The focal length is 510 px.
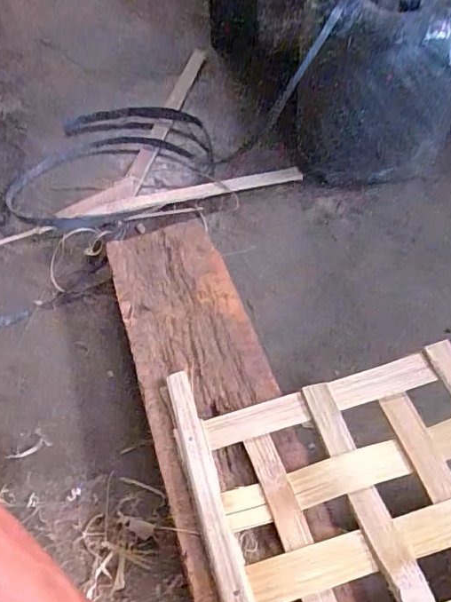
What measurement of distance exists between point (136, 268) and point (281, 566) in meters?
0.31

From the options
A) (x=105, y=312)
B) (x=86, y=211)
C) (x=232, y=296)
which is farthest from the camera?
(x=86, y=211)

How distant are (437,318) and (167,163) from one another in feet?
1.28

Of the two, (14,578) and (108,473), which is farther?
(108,473)

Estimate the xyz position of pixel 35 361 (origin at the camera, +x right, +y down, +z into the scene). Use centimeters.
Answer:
(-19.1, 6.2, 50.0)

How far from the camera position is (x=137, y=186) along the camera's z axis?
62.8cm

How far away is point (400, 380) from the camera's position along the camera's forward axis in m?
0.39

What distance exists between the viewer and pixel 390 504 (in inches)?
13.22

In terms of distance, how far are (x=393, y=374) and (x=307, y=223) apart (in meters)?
0.26

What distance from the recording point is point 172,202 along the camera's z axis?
62.5 cm

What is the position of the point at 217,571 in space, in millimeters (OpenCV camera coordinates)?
(-6, 177, 312)

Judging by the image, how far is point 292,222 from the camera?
0.61 metres

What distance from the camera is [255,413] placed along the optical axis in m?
0.39

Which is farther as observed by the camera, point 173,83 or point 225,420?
point 173,83

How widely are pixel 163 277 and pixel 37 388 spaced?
0.16 m

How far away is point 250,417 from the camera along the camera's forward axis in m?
0.39

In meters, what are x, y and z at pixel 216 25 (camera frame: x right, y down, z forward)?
(-0.013, -0.357, 0.713)

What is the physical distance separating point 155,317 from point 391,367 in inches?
8.42

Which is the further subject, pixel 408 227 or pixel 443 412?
pixel 408 227

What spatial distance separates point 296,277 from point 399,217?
0.523 ft

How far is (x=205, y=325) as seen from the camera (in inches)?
18.24

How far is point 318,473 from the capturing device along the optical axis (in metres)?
0.35

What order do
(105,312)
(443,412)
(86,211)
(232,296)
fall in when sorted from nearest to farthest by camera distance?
(443,412), (232,296), (105,312), (86,211)
